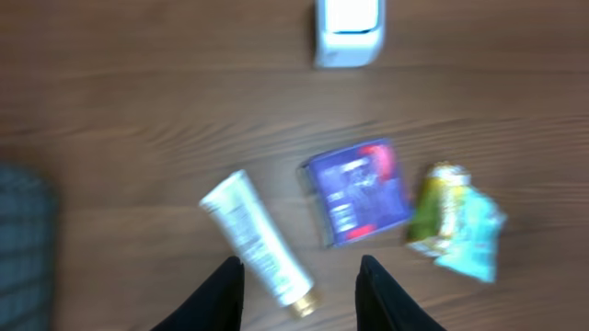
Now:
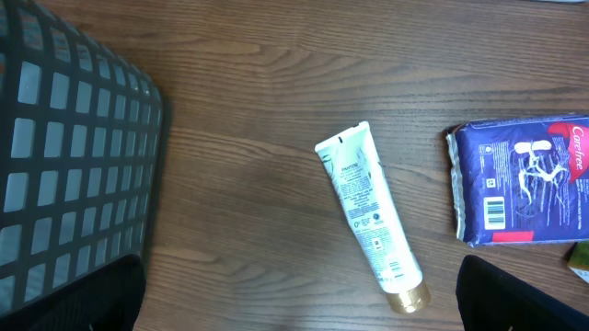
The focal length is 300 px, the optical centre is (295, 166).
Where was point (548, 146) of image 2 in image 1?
[363, 162]
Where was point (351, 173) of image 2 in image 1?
[236, 215]
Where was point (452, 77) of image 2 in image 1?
[297, 126]
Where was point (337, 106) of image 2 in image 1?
[216, 163]
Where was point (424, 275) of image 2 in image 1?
[315, 281]
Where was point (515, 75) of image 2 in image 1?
[338, 118]
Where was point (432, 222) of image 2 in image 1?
[309, 237]
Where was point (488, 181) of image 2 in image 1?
[333, 196]
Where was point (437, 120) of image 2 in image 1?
[294, 159]
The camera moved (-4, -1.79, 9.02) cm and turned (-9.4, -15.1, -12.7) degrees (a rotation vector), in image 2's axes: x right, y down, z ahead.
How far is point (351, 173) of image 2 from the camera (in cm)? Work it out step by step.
In image 1: (236, 215)
Lens distortion: small
Without the rotation = (236, 215) rotated by (9.4, 15.1, 12.7) degrees = (312, 160)
Disparity in x = 312 - 351 = -39 px
Pixels from centre = 312 - 295 = 17 px
Depth = (focal length * move right - pixels from centre * move ahead) / disparity = (300 * (-4) - 17 * 9.02) / (-39) = (-1200 - 153.34) / (-39) = -1353.34 / (-39) = 34.7 cm
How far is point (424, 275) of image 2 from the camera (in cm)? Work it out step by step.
In image 1: (315, 281)
Lens distortion: small
Without the rotation = (315, 281) rotated by (9.4, 15.1, 12.7) degrees = (373, 241)
Disparity in x = 373 - 424 = -51 px
Pixels from centre = 373 - 295 = 78 px
Depth = (focal length * move right - pixels from centre * move ahead) / disparity = (300 * (-4) - 78 * 9.02) / (-51) = (-1200 - 703.56) / (-51) = -1903.56 / (-51) = 37.3 cm
